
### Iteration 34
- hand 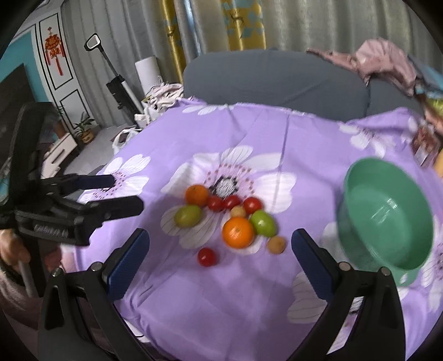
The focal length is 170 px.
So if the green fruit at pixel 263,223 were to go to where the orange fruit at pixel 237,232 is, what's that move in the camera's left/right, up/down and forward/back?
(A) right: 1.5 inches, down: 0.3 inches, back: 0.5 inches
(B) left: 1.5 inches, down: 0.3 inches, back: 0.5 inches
(B) left: 1.5 inches, down: 0.3 inches, back: 0.5 inches
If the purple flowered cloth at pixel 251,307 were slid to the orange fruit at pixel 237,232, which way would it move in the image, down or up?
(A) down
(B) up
(B) up

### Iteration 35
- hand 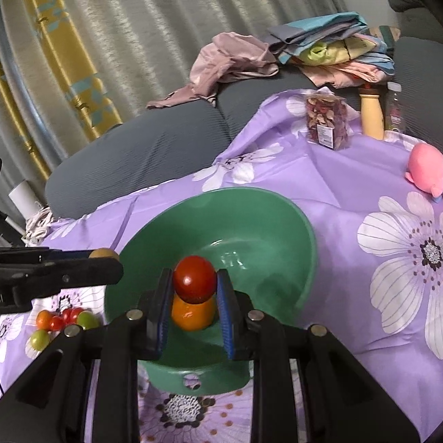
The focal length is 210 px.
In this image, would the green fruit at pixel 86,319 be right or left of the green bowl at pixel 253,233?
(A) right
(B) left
(B) left
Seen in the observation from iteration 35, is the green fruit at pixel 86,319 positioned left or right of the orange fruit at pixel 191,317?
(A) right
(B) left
(B) left
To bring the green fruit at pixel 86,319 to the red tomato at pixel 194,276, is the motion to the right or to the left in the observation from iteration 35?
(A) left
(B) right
(B) right
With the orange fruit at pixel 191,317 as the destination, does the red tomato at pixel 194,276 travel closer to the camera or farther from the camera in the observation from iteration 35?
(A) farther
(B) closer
(A) farther
